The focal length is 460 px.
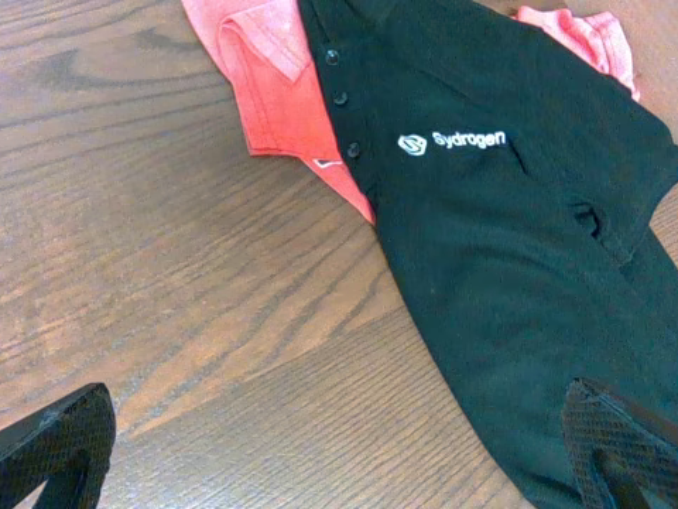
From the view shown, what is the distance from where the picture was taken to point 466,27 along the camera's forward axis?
0.386m

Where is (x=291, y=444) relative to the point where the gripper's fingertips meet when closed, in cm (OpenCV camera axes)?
(-2.9, 8.8, 19.9)

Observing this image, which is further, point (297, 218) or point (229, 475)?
point (297, 218)

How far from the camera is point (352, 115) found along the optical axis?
35.2 centimetres

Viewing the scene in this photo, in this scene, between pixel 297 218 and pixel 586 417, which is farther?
pixel 297 218

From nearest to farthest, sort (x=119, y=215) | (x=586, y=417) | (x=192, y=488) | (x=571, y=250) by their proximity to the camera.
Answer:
(x=586, y=417) < (x=192, y=488) < (x=119, y=215) < (x=571, y=250)

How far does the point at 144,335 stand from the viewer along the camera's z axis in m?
0.299

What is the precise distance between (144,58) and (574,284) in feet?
1.222

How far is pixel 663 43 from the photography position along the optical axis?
0.387 m

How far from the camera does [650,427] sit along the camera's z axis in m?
0.071

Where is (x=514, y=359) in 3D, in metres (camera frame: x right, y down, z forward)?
(0.123, 0.073, 0.320)

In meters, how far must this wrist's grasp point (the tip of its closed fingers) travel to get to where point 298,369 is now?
0.219

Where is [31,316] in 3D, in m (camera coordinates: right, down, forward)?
(-0.199, 0.040, 0.292)

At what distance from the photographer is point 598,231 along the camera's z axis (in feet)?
1.174

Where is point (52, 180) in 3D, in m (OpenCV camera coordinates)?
(-0.202, -0.052, 0.319)

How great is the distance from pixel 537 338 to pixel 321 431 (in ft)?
0.539

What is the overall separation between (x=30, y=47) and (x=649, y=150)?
0.506 m

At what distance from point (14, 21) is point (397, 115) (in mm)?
306

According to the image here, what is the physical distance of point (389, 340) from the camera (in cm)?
32.4

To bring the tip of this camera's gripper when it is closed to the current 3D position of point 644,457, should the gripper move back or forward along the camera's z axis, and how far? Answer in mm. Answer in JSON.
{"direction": "back", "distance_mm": 26}

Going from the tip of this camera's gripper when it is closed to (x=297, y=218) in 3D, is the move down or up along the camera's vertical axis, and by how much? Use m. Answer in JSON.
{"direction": "up", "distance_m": 0.061}

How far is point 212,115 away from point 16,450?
0.320 m

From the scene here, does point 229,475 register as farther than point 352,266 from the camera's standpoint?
No

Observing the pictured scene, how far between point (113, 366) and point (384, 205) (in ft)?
0.698

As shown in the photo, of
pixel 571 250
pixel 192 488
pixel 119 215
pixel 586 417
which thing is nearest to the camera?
pixel 586 417

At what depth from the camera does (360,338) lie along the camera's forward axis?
32.1 cm

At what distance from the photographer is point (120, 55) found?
1.164ft
